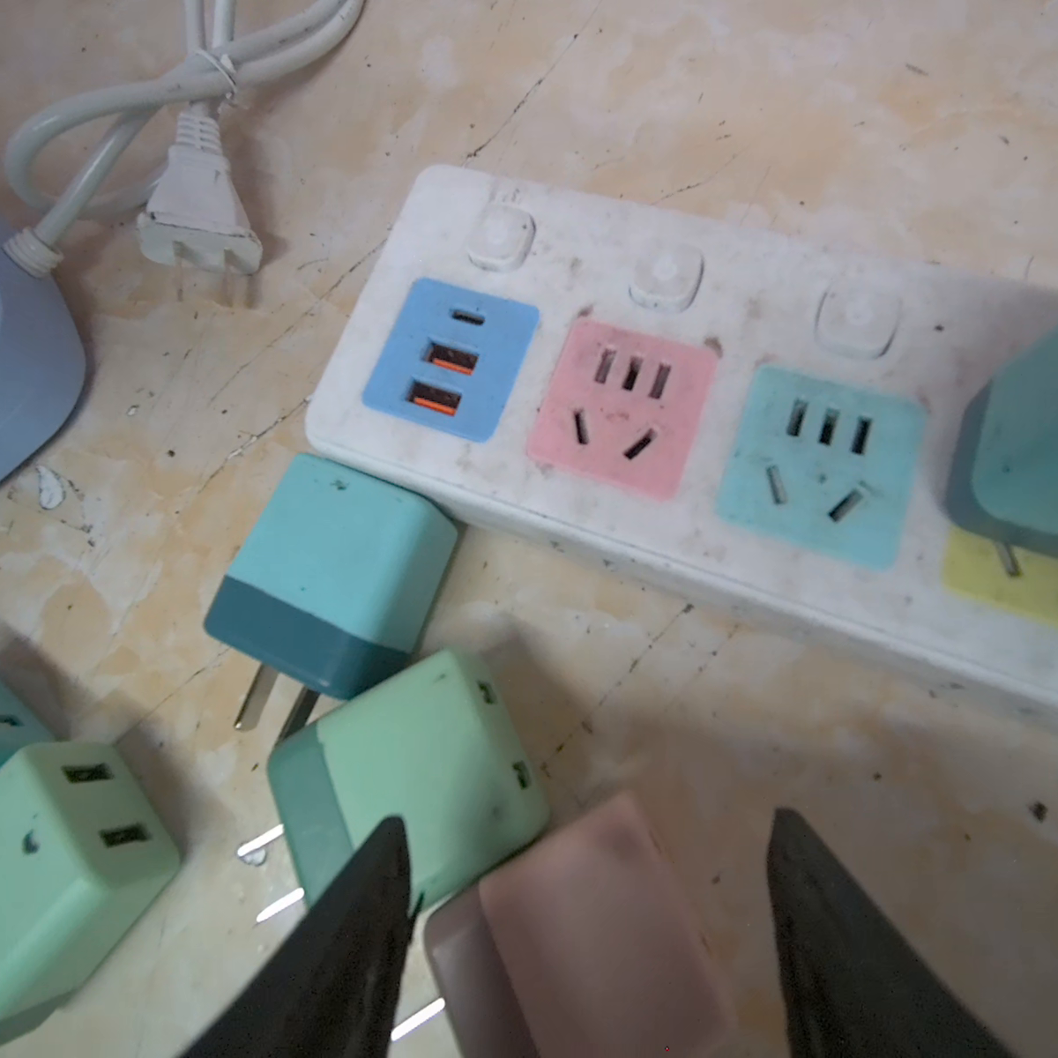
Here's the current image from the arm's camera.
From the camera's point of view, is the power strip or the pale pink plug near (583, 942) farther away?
the power strip
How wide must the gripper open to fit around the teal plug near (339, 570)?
around 4.5cm
